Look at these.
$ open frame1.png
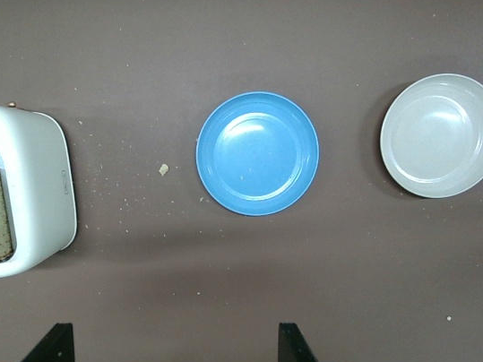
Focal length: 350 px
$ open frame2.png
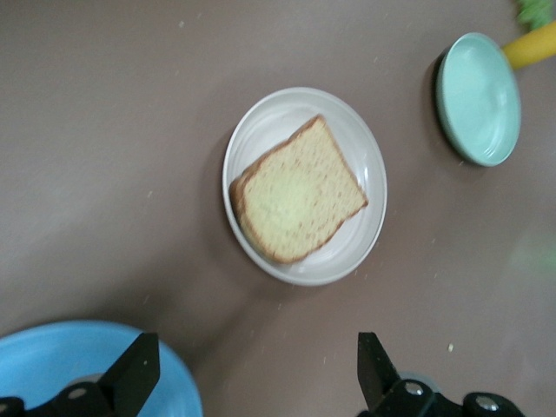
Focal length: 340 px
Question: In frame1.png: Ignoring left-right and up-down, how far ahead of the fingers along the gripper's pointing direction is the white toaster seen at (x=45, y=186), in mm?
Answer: 319

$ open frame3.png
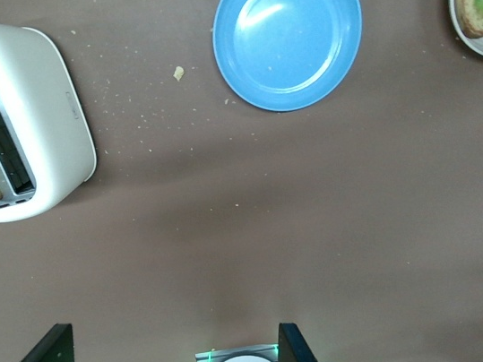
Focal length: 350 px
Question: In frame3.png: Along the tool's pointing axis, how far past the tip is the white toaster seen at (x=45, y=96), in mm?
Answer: 265

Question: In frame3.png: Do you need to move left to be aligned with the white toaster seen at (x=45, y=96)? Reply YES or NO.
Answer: YES

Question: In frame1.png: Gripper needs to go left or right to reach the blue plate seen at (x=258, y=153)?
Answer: right

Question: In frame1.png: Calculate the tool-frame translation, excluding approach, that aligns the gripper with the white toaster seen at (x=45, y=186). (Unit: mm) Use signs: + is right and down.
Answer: [-203, -51]

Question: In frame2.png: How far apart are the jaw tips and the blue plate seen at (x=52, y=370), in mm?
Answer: 180

